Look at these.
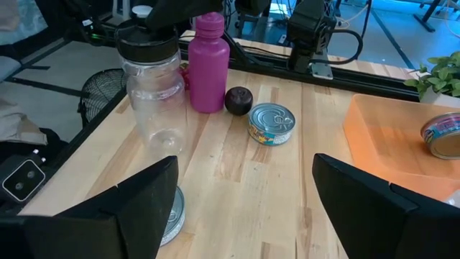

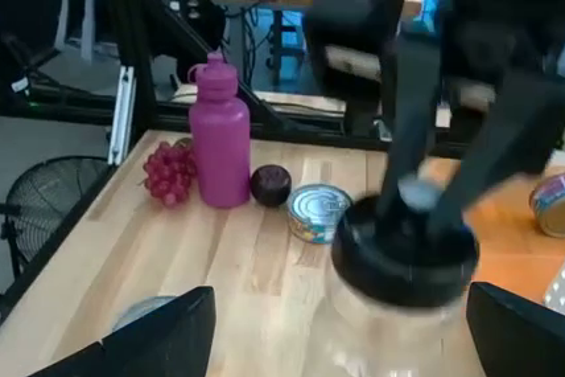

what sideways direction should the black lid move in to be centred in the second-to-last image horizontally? right
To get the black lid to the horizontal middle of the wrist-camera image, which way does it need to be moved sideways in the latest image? left
